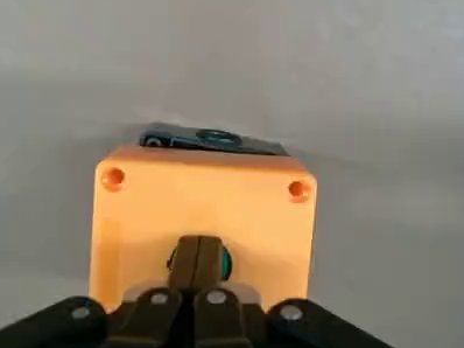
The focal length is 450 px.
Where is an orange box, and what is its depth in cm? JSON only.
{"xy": [157, 195], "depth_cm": 15.9}
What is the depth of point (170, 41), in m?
0.226
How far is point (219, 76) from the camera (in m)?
0.229
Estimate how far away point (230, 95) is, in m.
0.231
